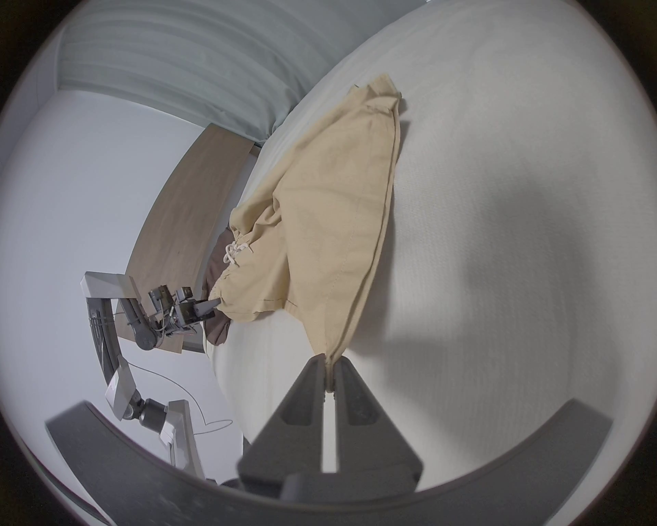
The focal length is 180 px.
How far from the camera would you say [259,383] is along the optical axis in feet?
0.697

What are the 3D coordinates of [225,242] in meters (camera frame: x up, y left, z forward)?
(0.071, 0.341, 0.541)

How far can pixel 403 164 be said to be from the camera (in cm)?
13.0

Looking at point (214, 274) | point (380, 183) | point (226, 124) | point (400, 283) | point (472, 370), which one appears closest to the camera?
point (472, 370)

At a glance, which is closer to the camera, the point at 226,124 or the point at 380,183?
the point at 380,183

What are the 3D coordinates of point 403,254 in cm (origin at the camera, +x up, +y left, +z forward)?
(0.6, -5.1, 11.3)

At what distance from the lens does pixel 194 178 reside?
0.880 metres

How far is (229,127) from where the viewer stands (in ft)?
3.310

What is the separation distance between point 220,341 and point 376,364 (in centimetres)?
45.5

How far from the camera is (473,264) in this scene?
7.7cm

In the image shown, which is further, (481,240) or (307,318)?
(307,318)

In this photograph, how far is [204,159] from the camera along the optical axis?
929 millimetres

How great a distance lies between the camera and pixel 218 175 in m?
0.979

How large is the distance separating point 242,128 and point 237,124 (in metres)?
0.044

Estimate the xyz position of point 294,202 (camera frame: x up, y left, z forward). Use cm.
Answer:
(5.7, 3.2, 16.2)

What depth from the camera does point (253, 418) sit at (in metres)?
0.199

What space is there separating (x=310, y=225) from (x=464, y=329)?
0.129 meters

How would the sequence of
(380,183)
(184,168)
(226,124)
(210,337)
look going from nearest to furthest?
1. (380,183)
2. (210,337)
3. (184,168)
4. (226,124)

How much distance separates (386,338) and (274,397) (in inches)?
6.62

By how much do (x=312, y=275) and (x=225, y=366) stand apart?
40.6 centimetres

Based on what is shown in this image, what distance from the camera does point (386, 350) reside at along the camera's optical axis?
0.336ft

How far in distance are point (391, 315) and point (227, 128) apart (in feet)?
5.233

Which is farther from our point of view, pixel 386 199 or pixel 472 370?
pixel 386 199
